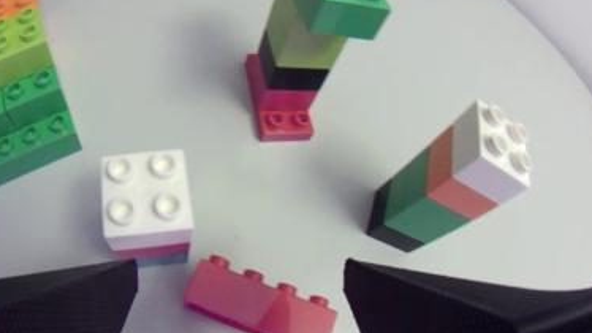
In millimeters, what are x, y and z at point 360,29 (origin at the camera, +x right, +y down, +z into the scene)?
(27, -56, 139)

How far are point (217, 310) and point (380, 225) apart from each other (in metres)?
0.099

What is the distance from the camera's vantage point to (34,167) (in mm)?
155

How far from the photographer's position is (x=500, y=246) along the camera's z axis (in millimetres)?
233

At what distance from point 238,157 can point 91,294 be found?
131mm

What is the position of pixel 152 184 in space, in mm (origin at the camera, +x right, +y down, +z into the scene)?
(-50, 6, 118)

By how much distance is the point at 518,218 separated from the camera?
253 mm

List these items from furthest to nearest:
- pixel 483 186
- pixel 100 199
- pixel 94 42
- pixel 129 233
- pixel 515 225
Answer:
pixel 515 225
pixel 94 42
pixel 100 199
pixel 483 186
pixel 129 233

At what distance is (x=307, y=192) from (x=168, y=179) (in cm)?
9.7

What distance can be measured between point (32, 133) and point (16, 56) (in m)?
0.041

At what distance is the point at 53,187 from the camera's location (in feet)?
0.514

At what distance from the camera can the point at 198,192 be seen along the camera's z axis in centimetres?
18.2

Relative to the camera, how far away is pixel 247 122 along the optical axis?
212mm

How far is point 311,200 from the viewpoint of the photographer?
20.1 centimetres

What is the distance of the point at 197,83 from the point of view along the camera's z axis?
0.214m

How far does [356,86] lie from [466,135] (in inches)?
5.05

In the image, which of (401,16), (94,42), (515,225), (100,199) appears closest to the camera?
(100,199)

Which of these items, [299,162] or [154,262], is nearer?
[154,262]

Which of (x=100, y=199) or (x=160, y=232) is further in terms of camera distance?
(x=100, y=199)

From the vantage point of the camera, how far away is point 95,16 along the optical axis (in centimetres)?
21.7

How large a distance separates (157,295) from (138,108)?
0.107 metres

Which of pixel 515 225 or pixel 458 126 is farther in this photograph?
pixel 515 225

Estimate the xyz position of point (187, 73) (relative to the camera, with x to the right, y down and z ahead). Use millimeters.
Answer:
(-67, -59, 216)
